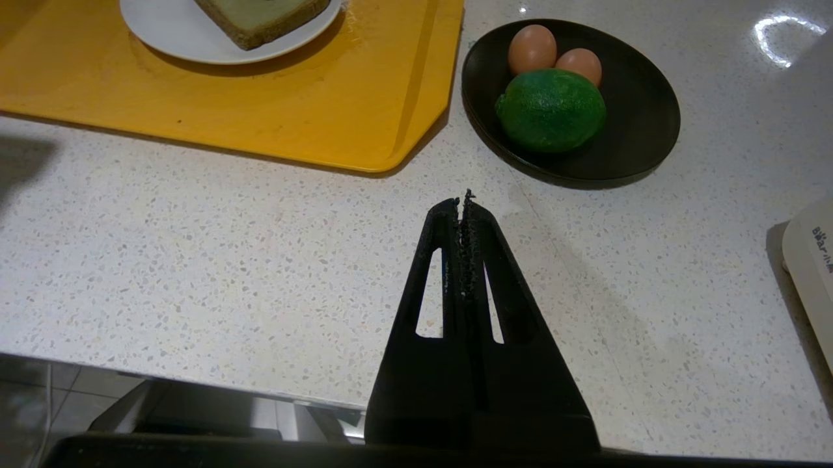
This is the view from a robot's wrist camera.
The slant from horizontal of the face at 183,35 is 7 degrees.
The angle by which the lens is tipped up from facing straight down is 26 degrees.
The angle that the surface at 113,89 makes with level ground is 2 degrees.
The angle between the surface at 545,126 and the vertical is 22 degrees.
